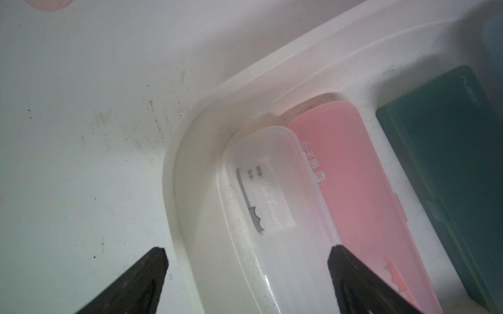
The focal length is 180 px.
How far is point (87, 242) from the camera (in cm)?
20.7
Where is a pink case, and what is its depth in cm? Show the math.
Position in the image: (364, 205)
Opposite edges: (336, 229), (399, 200)
Span in pixels = sqrt((399 - 336)^2 + (229 - 200)^2) = 69 px
Actual span: about 6.3 cm
Distance = focal length * actual span / span in pixels = 180 * 6.3 / 69 = 16.4 cm
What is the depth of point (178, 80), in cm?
19.8
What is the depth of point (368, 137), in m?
0.168
